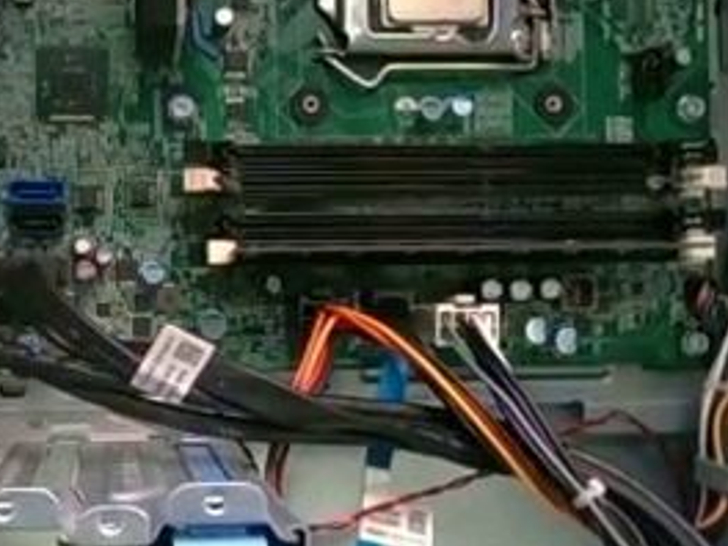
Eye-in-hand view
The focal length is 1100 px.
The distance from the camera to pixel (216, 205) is 315 mm.
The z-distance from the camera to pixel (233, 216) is 312 mm.
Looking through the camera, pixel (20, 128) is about 312 mm away.
